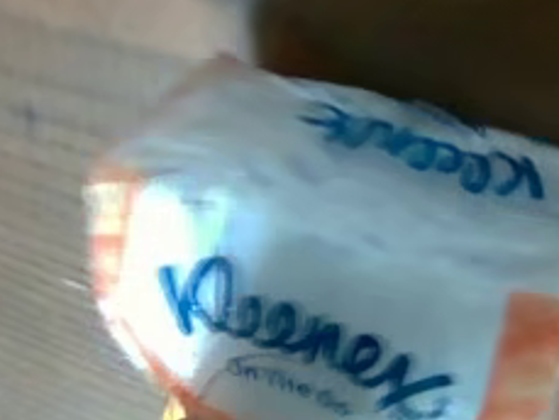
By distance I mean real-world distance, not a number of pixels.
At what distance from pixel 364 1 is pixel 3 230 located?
8.7 centimetres

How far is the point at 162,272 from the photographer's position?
0.079 m

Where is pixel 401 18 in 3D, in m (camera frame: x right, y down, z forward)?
(0.013, -0.021, 0.084)

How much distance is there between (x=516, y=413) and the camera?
0.233ft

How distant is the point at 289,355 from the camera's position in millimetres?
74

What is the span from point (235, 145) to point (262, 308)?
0.016m

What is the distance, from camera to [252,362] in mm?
76

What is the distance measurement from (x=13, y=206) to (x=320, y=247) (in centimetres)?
8.2

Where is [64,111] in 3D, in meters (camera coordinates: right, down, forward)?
(-0.030, -0.014, 0.118)

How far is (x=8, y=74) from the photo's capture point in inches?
4.69

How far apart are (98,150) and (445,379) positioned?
0.069m

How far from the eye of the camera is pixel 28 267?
0.149m

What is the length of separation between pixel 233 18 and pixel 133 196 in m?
0.027

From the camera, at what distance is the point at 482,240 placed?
0.234 ft

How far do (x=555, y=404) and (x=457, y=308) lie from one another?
1.3 cm

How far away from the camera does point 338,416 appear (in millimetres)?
74

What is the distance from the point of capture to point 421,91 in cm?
8.8

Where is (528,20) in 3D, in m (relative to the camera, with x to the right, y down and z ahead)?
(0.025, -0.019, 0.077)
